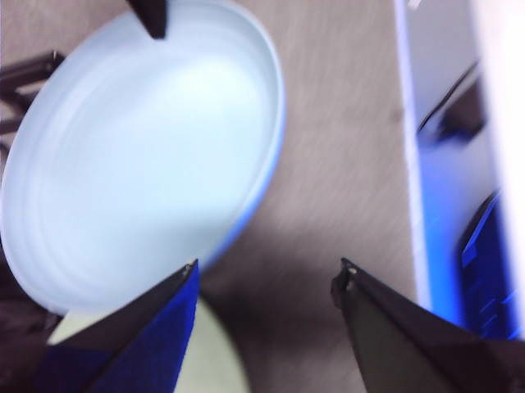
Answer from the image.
Horizontal alignment with the blue plate @ (139, 147) requires moving which way, left or right?
Answer: left
how far up or down should you move the gripper, in its own frame, to line up on the blue plate @ (139, 147), in centimeters? Roughly is fine.
Answer: Around 1 cm up, I think.
What's the along-axis gap between the gripper tips and the blue plate @ (139, 147), in centimeters? Roughly is fine.
Answer: I'd say 15 cm.
